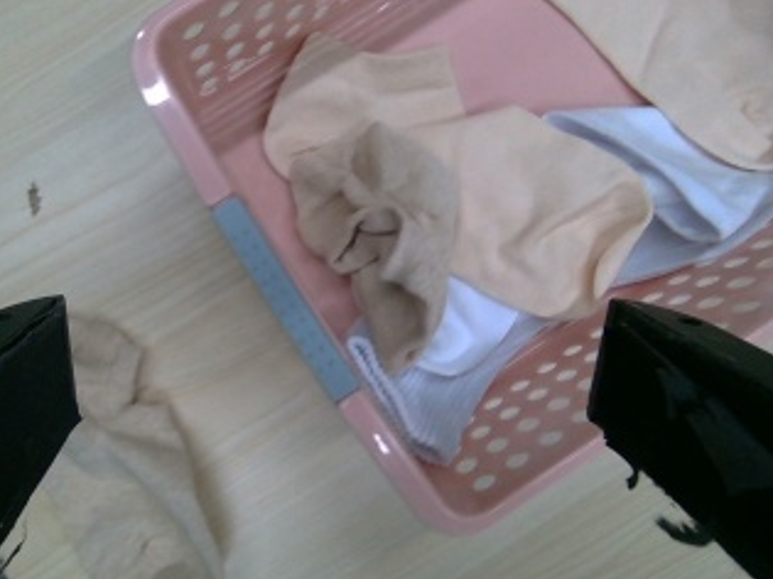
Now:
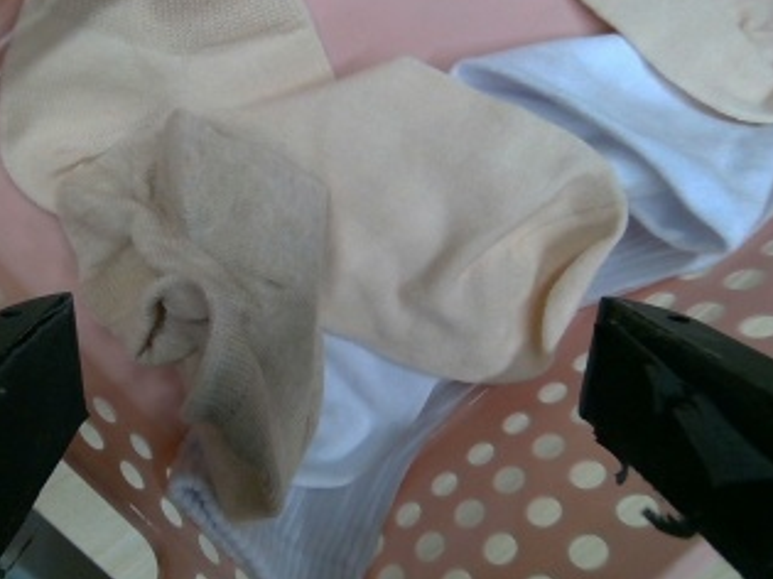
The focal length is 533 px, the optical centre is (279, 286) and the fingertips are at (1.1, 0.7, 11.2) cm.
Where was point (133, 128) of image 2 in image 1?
[342, 134]
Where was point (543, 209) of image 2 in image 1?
[598, 203]
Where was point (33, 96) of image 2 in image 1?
[290, 108]
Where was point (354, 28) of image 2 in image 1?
[480, 88]
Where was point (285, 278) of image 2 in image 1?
[439, 214]
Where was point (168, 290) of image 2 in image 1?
[368, 214]
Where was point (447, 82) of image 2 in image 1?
[539, 122]
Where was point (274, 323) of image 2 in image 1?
[430, 239]
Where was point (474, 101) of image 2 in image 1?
[556, 134]
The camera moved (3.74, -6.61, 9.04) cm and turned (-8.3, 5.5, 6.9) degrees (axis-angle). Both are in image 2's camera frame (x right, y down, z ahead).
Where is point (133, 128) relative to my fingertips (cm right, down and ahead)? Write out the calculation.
Match in image 1: (342, 134)
Lens distortion: small
Without the rotation = (342, 134) rotated by (8.3, -5.5, -6.9) degrees = (268, 44)
Shift in x = 268 - 133 = 135 px
Pixels from centre = 268 - 279 = -11 px
Depth = (focal length × move right - pixels from centre × move ahead) / shift = (533 × 3.74 - (-11) × 9.04) / 135 = (1993.42 - (-99.44)) / 135 = 2092.86 / 135 = 15.5 cm
Right of the camera = (x - centre x) × depth / focal length = (133 - 279) × 15.5 / 533 = -4.2 cm
Down from the camera = (y - centre y) × depth / focal length = (128 - 286) × 15.5 / 533 = -4.6 cm
From the fingertips = (right, down, depth) - fingertips = (-4.2, -4.6, 15.5) - (1.1, 0.7, 11.2) = (-5.3, -5.3, 4.3) cm
Between the fingers? no
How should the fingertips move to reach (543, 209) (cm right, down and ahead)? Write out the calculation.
Match in image 1: (598, 203)
Lens distortion: small
Without the rotation = (598, 203) rotated by (8.3, -5.5, -6.9) degrees = (526, 93)
Shift in y = 93 - 209 = -116 px
Pixels from centre = 93 - 286 = -193 px
Depth = (focal length × move down - pixels from centre × move ahead) / shift = (533 × (-6.61) - (-193) × 9.04) / (-116) = (-3523.13 - (-1744.72)) / (-116) = -1778.41 / (-116) = 15.3 cm
Right of the camera = (x - centre x) × depth / focal length = (543 - 279) × 15.3 / 533 = 7.6 cm
Down from the camera = (y - centre y) × depth / focal length = (209 - 286) × 15.3 / 533 = -2.2 cm
From the fingertips = (right, down, depth) - fingertips = (7.6, -2.2, 15.3) - (1.1, 0.7, 11.2) = (6.5, -2.9, 4.1) cm
Between the fingers? no
